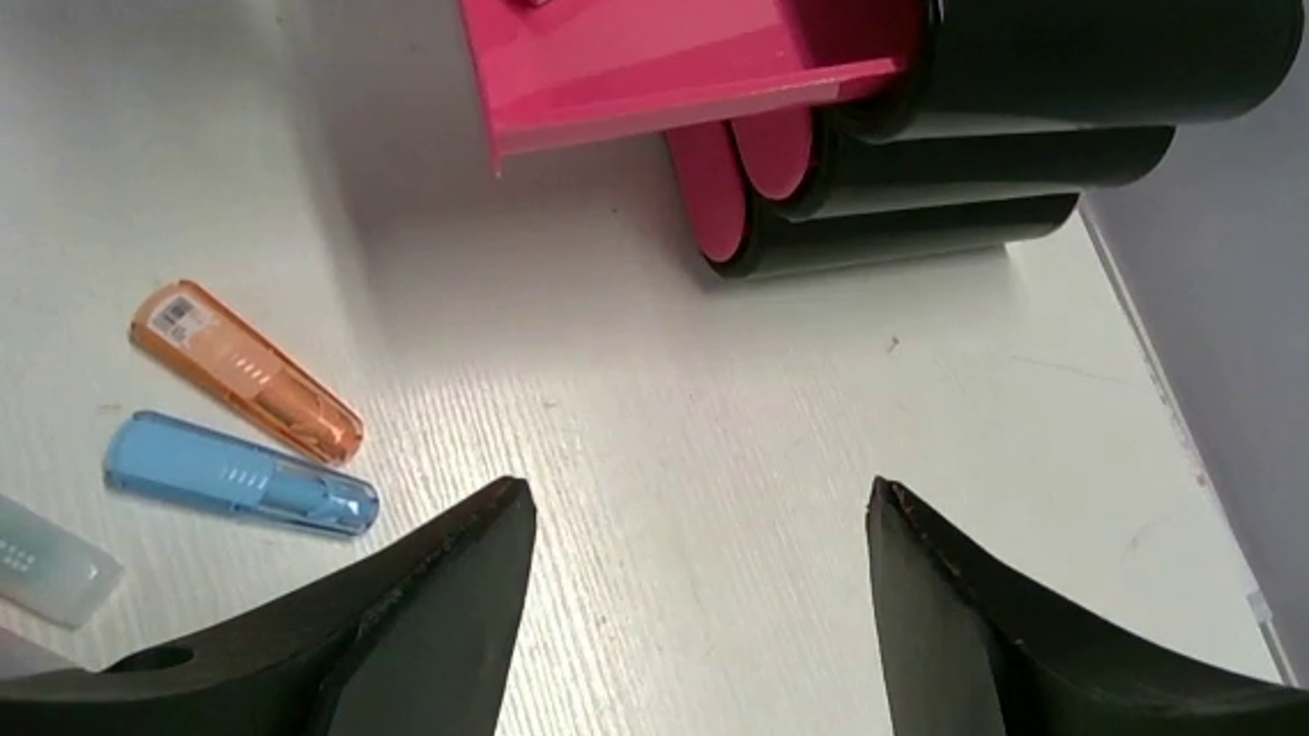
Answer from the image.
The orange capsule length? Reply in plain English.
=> 85 mm.
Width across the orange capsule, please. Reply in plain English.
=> It's about 25 mm across.
